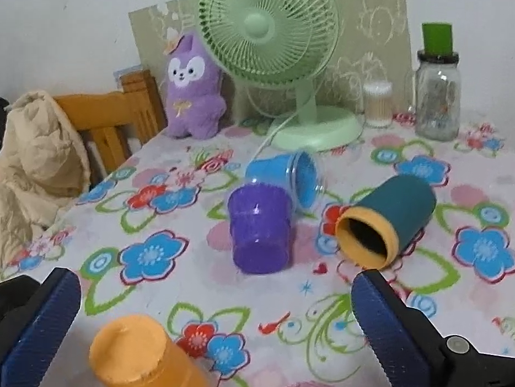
Measured point to point, the purple plush toy seen at (x=194, y=103) and the green desk fan seen at (x=268, y=11) are 0.281 m apart.
The width of the purple cup seen at (x=259, y=208) is 0.058 m.
The estimated depth of the purple plush toy seen at (x=194, y=103) from the camera is 0.661 m.
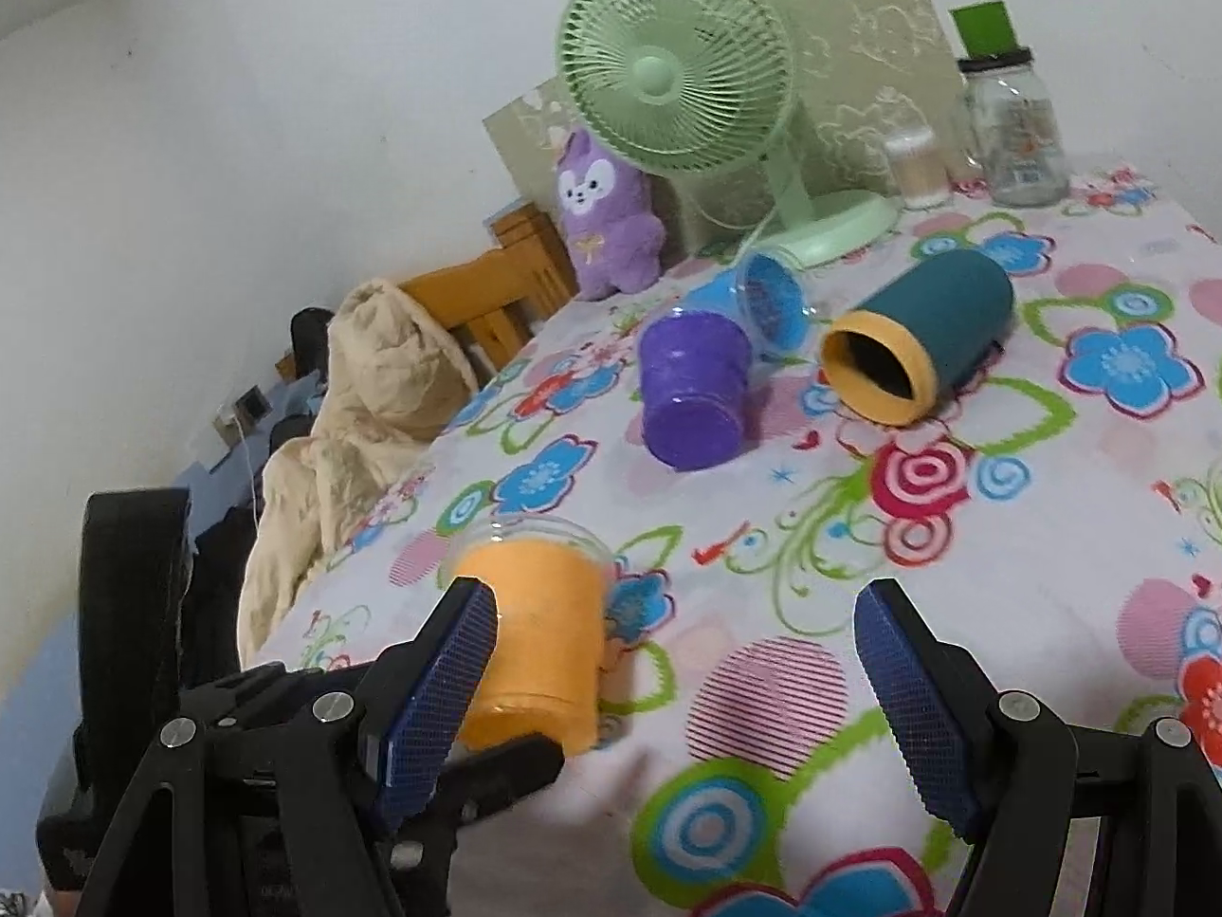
Measured point to point, the purple cup seen at (x=691, y=357) and the green desk fan seen at (x=676, y=53) are 0.270 m apart.
The estimated depth of the green desk fan seen at (x=676, y=53) from the camera is 0.392 m.
